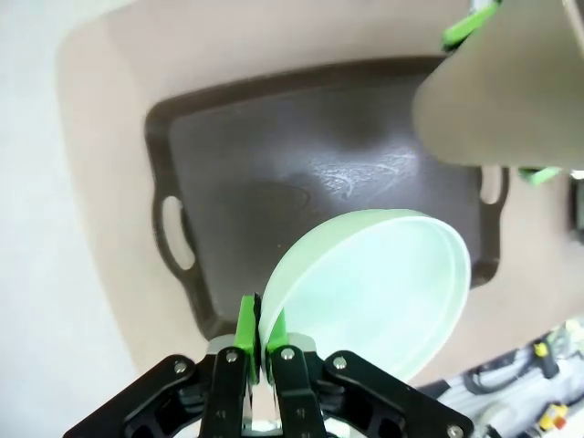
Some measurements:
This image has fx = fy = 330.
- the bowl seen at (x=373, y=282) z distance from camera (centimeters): 16.6
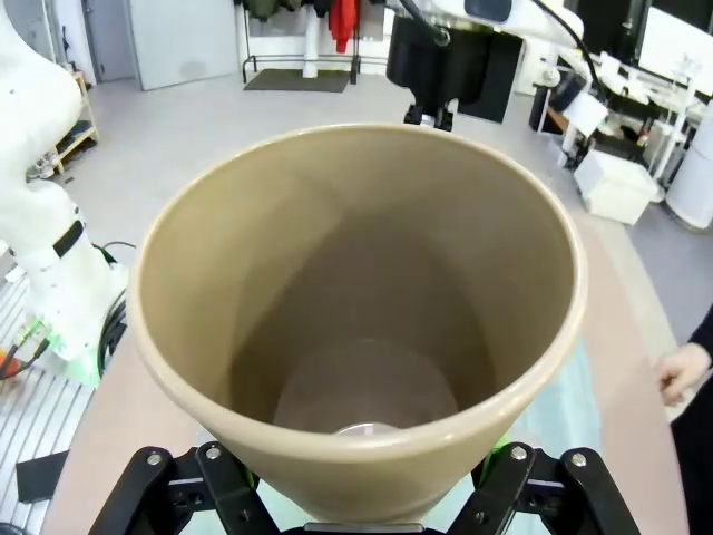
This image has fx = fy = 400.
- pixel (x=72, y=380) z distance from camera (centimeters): 48.6
